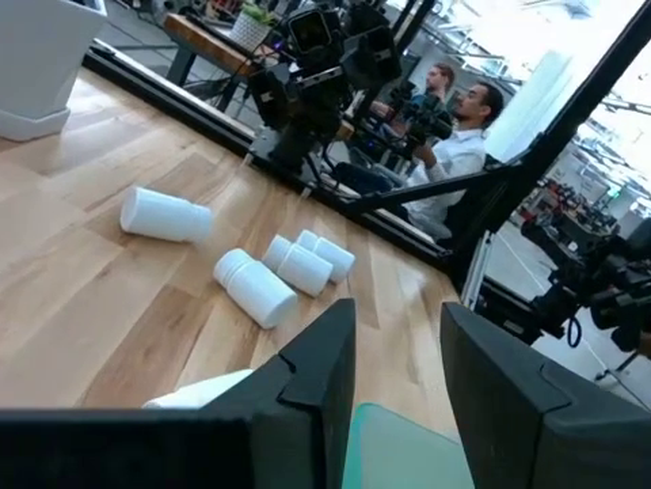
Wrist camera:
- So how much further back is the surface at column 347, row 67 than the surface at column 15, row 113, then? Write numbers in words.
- Seven centimetres
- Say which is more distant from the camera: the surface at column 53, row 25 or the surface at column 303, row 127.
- The surface at column 303, row 127
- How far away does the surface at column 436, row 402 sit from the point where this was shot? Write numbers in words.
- Forty-three centimetres
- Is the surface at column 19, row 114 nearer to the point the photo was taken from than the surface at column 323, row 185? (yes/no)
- Yes
